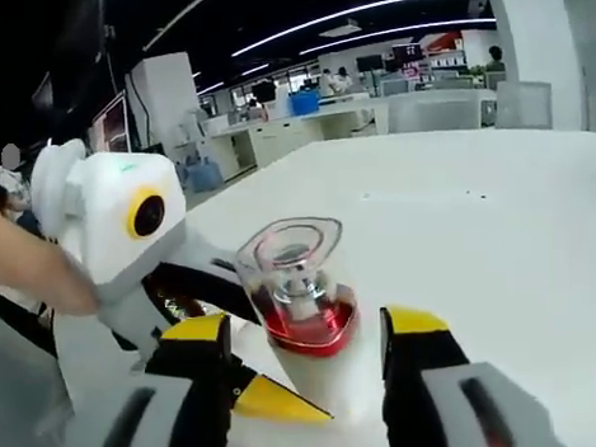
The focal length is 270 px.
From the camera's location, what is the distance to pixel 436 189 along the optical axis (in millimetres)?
459

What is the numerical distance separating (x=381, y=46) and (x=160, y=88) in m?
4.35

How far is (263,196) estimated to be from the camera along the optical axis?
2.190 ft

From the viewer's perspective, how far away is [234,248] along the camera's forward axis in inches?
18.20

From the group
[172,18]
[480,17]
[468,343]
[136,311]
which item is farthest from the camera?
[480,17]

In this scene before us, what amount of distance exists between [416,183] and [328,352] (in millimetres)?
484

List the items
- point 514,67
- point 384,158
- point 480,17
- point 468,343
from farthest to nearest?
point 480,17, point 514,67, point 384,158, point 468,343

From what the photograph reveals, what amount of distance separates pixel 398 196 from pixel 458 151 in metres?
0.31

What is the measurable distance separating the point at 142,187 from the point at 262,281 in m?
0.07

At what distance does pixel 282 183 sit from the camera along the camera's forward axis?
0.73 meters

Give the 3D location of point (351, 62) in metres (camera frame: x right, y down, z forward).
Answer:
(1.079, -3.238, 4.633)

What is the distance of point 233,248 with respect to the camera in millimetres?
463

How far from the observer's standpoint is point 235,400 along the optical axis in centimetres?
10.4

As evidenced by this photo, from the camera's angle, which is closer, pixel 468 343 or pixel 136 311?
pixel 136 311

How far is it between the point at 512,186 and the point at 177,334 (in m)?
0.55

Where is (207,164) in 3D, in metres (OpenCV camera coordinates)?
(-1.265, -0.804, 3.517)

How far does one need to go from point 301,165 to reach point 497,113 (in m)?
1.36

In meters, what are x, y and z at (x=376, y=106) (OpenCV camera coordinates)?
(0.702, -1.034, 2.136)

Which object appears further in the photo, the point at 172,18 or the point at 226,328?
the point at 172,18

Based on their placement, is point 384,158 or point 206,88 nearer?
point 384,158

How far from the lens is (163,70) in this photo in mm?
3632

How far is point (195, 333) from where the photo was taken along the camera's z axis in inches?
3.58

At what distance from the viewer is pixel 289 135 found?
2.72 metres
